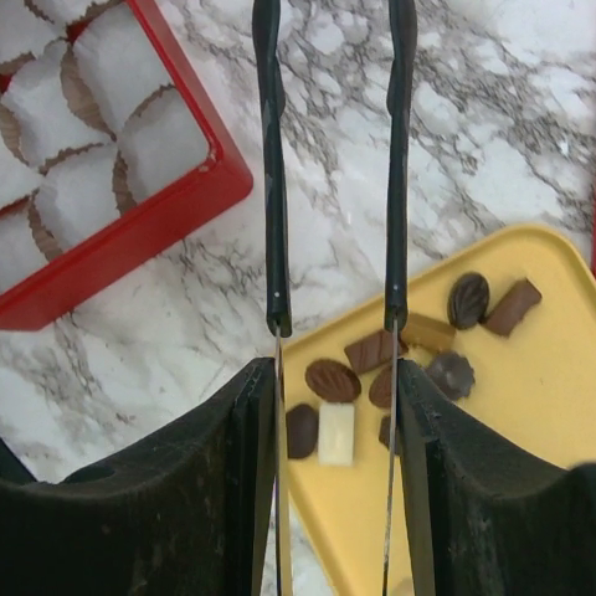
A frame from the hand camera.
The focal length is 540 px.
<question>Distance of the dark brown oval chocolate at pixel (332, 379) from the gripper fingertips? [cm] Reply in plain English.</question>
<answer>The gap between the jaw tips and the dark brown oval chocolate at pixel (332, 379) is about 17.8 cm.</answer>
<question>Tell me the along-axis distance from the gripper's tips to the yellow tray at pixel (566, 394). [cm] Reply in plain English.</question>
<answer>The forward distance from the fingertips along the gripper's pointing direction to the yellow tray at pixel (566, 394) is 8.1 cm.</answer>
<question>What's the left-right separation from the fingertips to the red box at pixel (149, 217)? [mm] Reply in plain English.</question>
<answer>Laterally, the red box at pixel (149, 217) lies away from the gripper tips by 116 mm left.</answer>
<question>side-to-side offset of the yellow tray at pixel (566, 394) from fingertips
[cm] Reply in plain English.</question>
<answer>Laterally, the yellow tray at pixel (566, 394) lies away from the gripper tips by 13.0 cm right.</answer>
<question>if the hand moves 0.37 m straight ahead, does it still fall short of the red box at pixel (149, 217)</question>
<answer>No.</answer>
